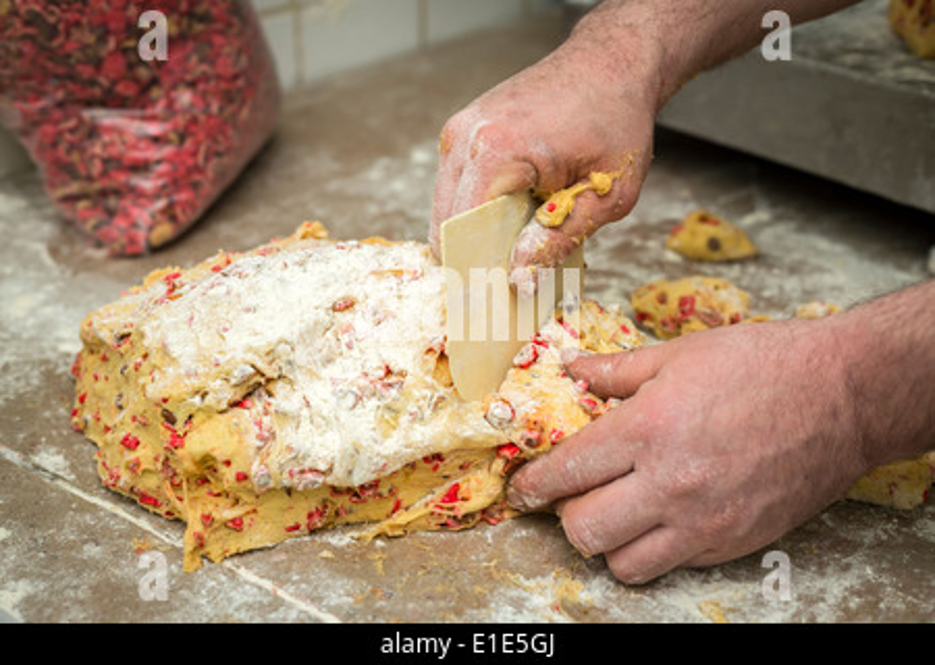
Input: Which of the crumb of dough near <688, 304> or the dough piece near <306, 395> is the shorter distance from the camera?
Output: Going with the dough piece.
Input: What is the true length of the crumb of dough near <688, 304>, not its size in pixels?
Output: 7 cm.
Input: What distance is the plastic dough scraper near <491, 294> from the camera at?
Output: Estimated at 85 cm.
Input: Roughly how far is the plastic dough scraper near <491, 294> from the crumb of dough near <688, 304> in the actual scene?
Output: Somewhere around 21 cm.
